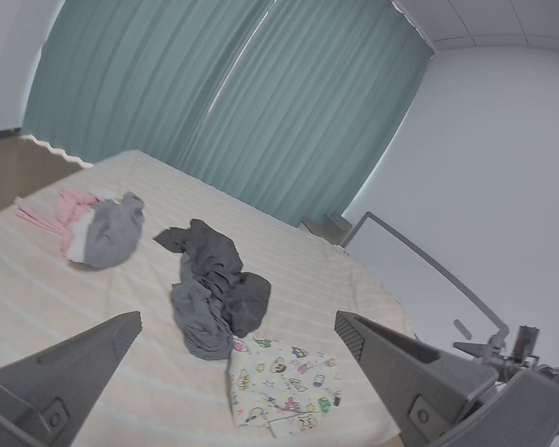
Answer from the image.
Between the surface at column 238, row 81 and the surface at column 377, row 217, which is further from where the shot was taken?
surface at column 377, row 217
How far does the surface at column 349, row 229 lie from the point of view of this shot in m? No need to be exact. Digits only.
2.1
Please verify whether the lens is less than 3m from the surface at column 323, row 211. True or false?
True.
Quick one: depth of the surface at column 302, row 394 in m? No need to be exact. Digits only.
0.4
